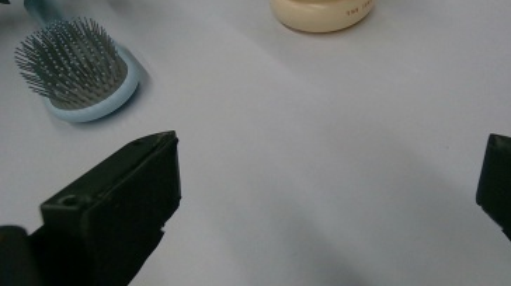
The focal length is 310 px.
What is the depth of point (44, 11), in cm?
35.0
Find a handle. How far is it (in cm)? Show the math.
Pixel: (42, 6)
Endpoints: (31, 15), (56, 1)
Apparent span = sqrt((56 - 31)**2 + (15 - 1)**2) = 29 px
Real span ~ 3.4 cm
Depth = focal length * real span / apparent span = 310 * 3.4 / 29 = 36.3 cm
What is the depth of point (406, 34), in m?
0.270
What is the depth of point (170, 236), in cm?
17.5
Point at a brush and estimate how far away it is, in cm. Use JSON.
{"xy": [79, 70], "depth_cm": 24.2}
